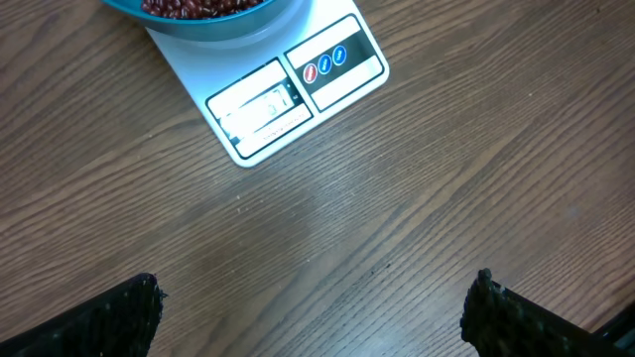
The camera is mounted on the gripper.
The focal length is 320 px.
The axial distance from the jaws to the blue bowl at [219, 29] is 0.15 meters.
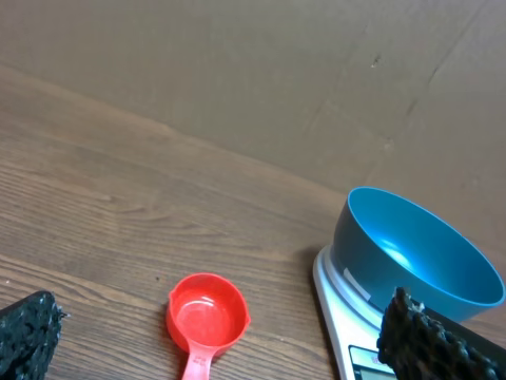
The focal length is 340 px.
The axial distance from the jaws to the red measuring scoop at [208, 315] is 0.13 meters.
